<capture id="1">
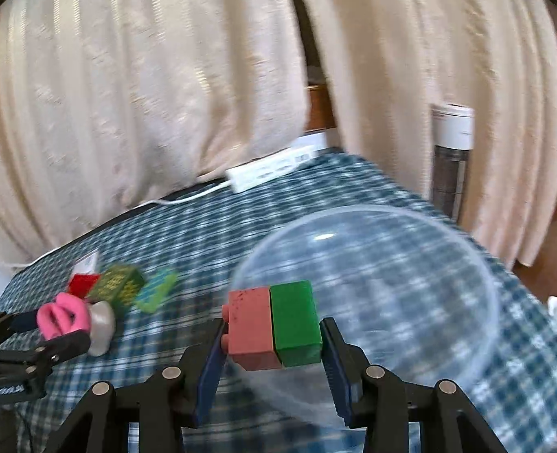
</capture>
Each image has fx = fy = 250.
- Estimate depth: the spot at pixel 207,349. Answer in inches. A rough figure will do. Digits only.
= 3
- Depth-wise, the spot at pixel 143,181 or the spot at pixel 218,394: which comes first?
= spot at pixel 218,394
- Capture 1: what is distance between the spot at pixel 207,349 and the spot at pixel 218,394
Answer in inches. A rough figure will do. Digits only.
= 4
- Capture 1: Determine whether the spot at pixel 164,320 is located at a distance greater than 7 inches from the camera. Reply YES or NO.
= YES
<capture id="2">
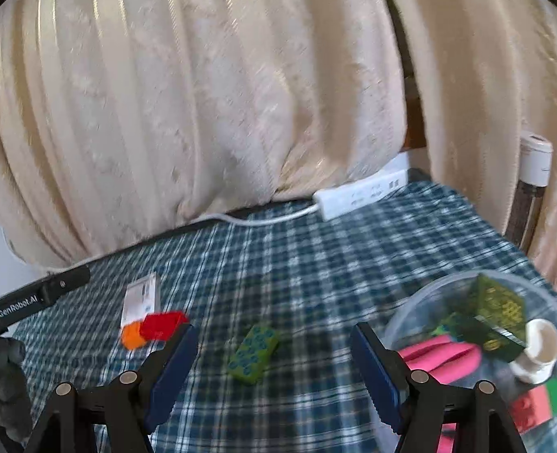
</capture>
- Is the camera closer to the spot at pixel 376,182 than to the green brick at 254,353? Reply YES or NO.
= NO
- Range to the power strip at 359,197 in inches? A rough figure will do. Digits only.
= 16
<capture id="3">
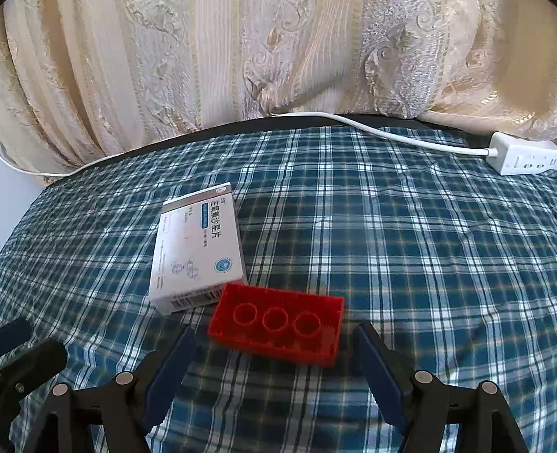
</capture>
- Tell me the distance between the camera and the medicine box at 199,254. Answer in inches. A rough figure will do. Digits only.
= 6
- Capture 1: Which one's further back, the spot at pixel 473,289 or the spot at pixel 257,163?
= spot at pixel 257,163
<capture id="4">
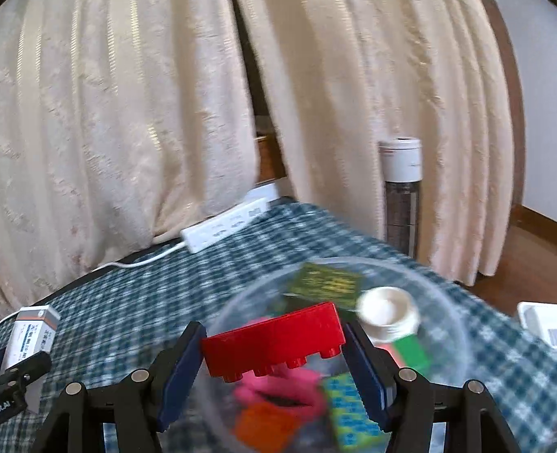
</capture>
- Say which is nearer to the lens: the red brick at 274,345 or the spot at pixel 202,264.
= red brick at 274,345
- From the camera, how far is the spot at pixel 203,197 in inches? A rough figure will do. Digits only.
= 17
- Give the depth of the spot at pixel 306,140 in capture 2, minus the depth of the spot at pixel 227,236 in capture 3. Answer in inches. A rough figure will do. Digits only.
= 12
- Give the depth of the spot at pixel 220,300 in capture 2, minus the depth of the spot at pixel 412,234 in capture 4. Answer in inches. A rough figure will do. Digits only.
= -13
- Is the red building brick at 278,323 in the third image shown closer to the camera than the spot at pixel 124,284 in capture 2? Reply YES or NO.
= YES
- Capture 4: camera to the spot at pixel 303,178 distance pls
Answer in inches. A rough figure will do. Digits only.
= 23
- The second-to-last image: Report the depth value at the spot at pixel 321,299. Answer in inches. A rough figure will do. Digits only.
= 5
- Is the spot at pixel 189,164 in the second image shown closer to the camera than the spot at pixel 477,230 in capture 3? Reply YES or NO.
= NO
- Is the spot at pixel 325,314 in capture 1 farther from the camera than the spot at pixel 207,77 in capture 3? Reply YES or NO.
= NO
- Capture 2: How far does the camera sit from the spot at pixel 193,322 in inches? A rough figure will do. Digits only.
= 11
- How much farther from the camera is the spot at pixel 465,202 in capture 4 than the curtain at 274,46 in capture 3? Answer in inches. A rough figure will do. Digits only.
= 23
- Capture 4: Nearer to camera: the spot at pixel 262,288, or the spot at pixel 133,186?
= spot at pixel 262,288
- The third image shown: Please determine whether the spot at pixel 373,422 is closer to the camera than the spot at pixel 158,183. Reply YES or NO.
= YES
